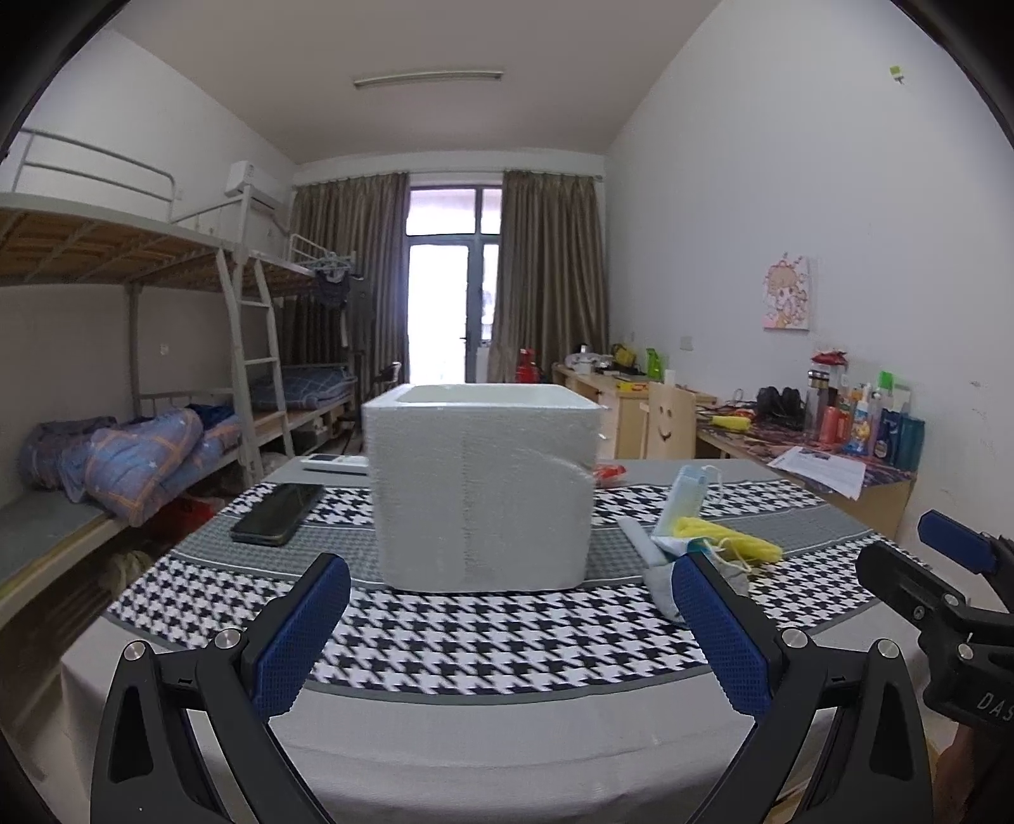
* **the white foam box measured width (mm):** 173
* **closer to viewer the white foam box vs the black phone:** white foam box
* **line length the white foam box at [480, 473] to the black phone at [272, 521] (mm):** 288
